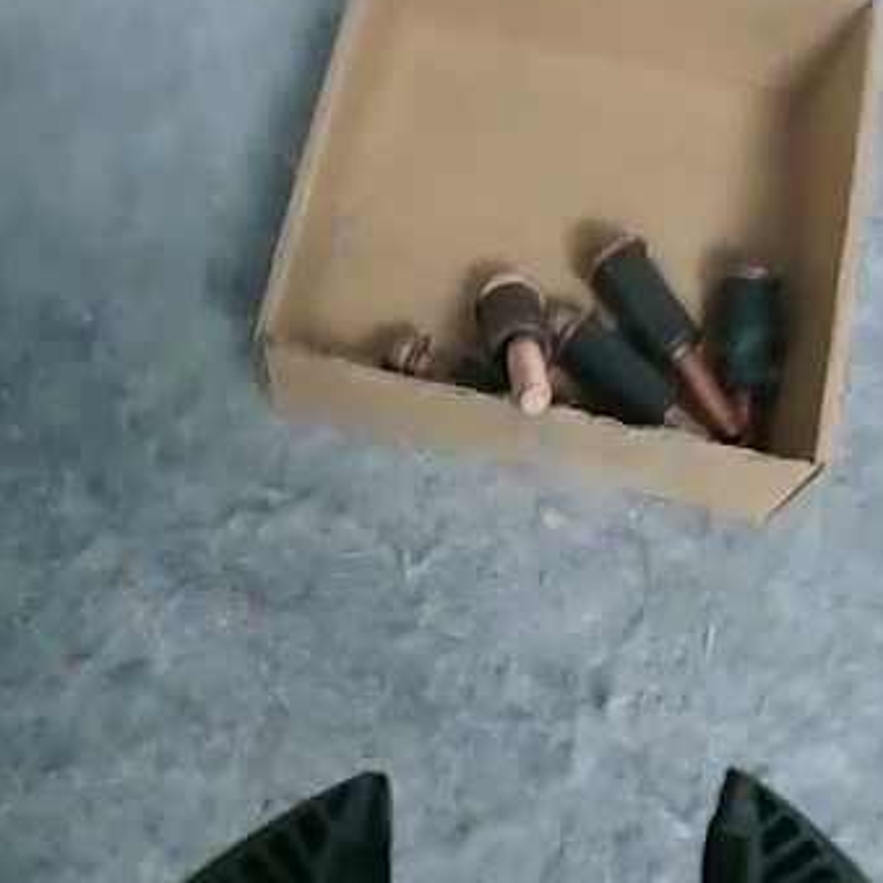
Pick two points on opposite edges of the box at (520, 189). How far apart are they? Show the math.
Real size: about 15.1 cm
Endpoints: (307, 141), (856, 265)
Size in the image = sqrt((856 - 307)^2 + (265 - 141)^2) = 563 px
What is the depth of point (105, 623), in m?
0.324
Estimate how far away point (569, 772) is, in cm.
32.6
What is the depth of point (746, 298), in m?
0.351
